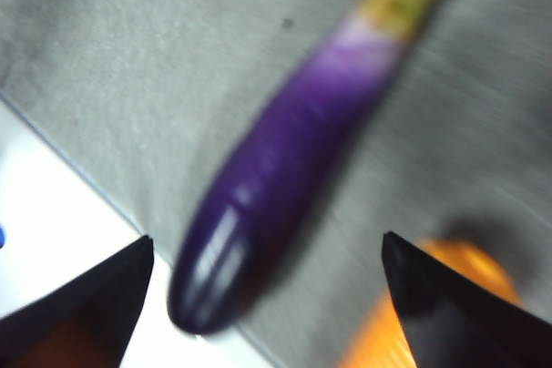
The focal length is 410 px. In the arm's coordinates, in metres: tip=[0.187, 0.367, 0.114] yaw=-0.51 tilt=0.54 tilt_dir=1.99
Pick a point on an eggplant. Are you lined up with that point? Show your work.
Eggplant: pixel (289, 158)
Spot straight below the gripper: (342, 201)
Gap right in the image ≈ -0.021 m
Gap up in the image ≈ 0.021 m
Image right, in the arm's axes = (cos(yaw), sin(yaw)) = (cos(-0.51), sin(-0.51)) = (0.873, -0.488)
Image up, in the arm's axes = (-sin(yaw), cos(yaw)) = (0.488, 0.873)
Move = gap right × image right + gap up × image up = -0.021 × (0.873, -0.488) + 0.021 × (0.488, 0.873) = (-0.008, 0.029) m
Target = tip + move = (0.187, 0.367) + (-0.008, 0.029) = (0.179, 0.396) m
Distance to move = √((-0.008)² + 0.029²) = 0.030 m
Lined up (within 0.02 m)? 0.030 ≥ 0.02, so no
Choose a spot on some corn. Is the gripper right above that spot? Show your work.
Corn: pixel (381, 337)
Spot straight below the gripper: (342, 201)
Gap right in the image ≈ 0.024 m
Gap up in the image ≈ -0.047 m
Image right, in the arm's axes = (cos(yaw), sin(yaw)) = (cos(-0.51), sin(-0.51)) = (0.873, -0.488)
Image up, in the arm's axes = (-sin(yaw), cos(yaw)) = (0.488, 0.873)
Move = gap right × image right + gap up × image up = 0.024 × (0.873, -0.488) + (-0.047) × (0.488, 0.873) = (-0.002, -0.053) m
Target = tip + move = (0.187, 0.367) + (-0.002, -0.053) = (0.185, 0.314) m
Distance to move = √((-0.002)² + (-0.053)²) = 0.053 m
Lined up (within 0.02 m)? 0.053 ≥ 0.02, so no
